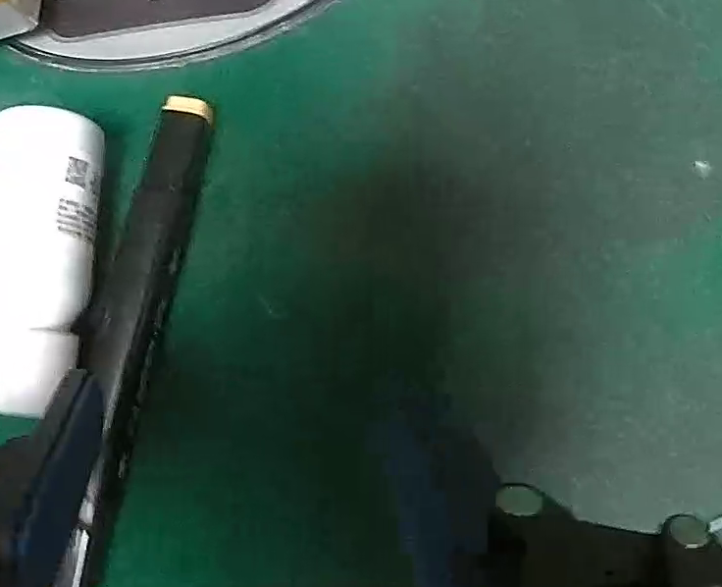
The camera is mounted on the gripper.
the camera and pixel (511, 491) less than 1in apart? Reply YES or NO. NO
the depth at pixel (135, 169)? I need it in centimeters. The camera is 16cm from pixel (135, 169).
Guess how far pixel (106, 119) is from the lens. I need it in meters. 0.17m, roughly.
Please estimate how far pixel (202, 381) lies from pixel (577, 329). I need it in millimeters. Approximately 101mm.
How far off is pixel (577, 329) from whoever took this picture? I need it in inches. The camera is 6in from pixel (577, 329).
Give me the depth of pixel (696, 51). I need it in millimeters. It's about 170mm away.
